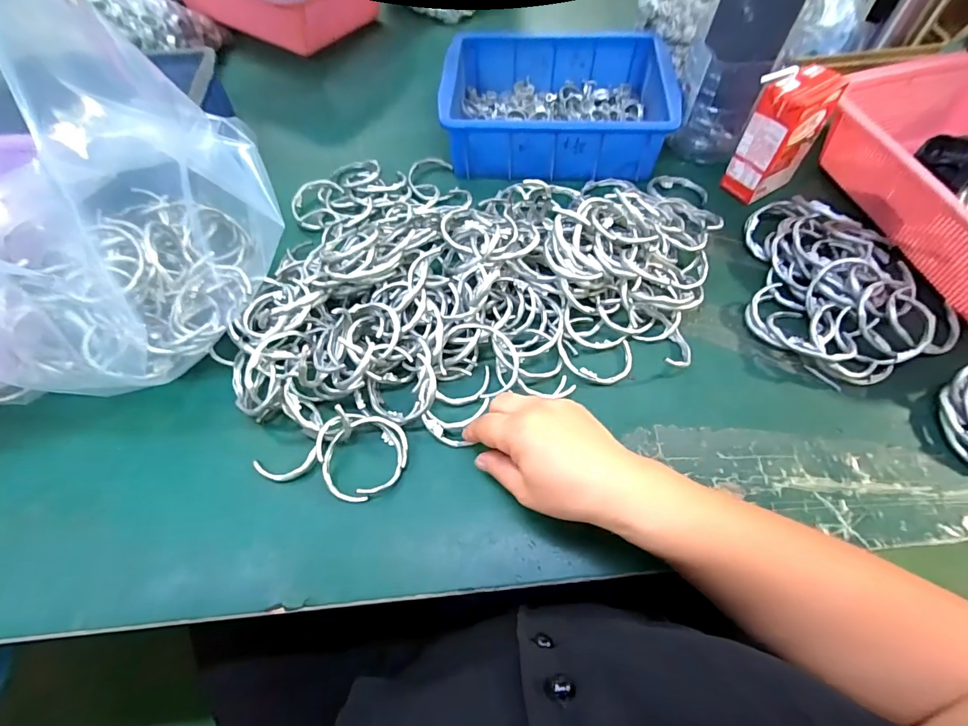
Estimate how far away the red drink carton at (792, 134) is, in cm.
44.7
